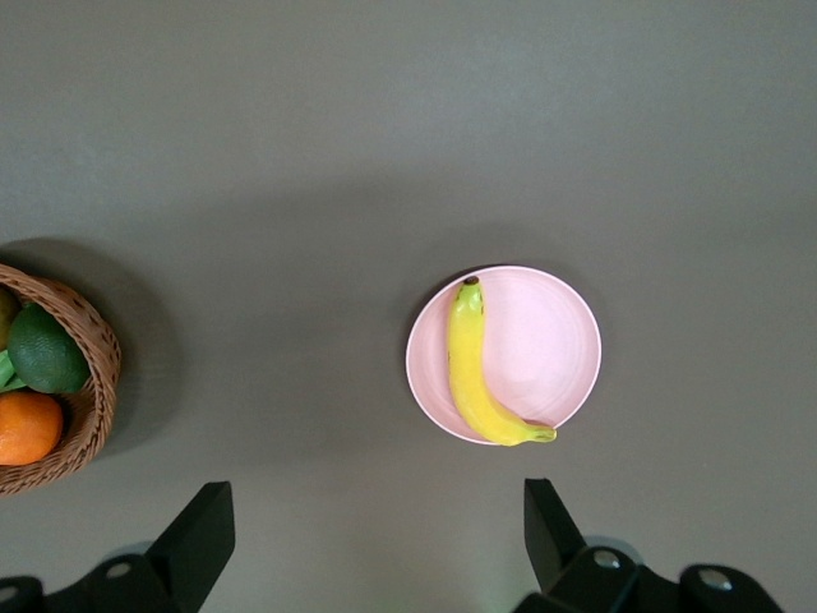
What distance lies between the pink plate at column 543, row 339 and the tips of the gripper?
Around 0.38 m, I'd say.
my fingertips and the banana at column 480, row 409: how far apart?
Roughly 0.36 m.
